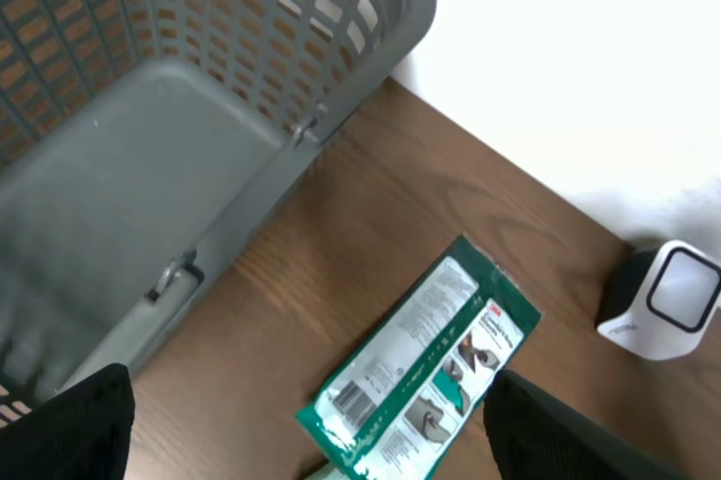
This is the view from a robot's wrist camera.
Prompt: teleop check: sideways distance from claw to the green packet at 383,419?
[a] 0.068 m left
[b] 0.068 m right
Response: b

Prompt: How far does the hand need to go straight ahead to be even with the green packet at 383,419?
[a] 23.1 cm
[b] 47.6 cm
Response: a

